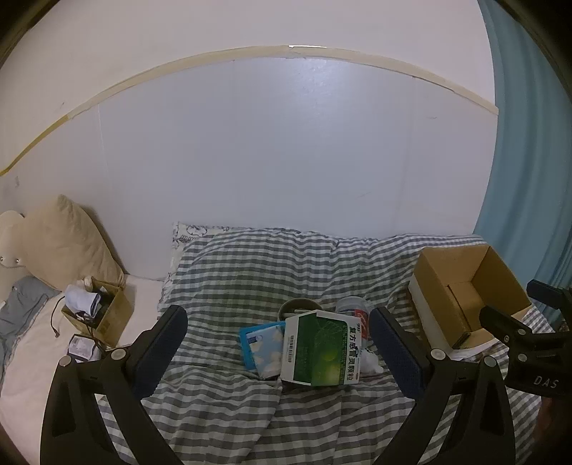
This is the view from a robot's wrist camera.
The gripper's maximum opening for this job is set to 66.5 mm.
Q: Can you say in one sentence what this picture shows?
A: Your black gripper fingers reach over a checked cloth that holds a small cluster of packs and containers, with an open cardboard box to the right.
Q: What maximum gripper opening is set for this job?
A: The maximum gripper opening is set to 66.5 mm.
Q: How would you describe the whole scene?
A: A dark-and-white checked cloth is spread out in front of a white wall, with a green and white box, a blue and white pack and some round containers grouped on it. An open cardboard box is on the right near a blue curtain, and a smaller box with items in it is on the left near a beige pillow. Your black gripper fingers come in from the bottom of the view.
Q: Which one is closer to the lens, the blue tissue pack located at (262, 345) or the round tin located at (298, 307), in this image?
A: blue tissue pack
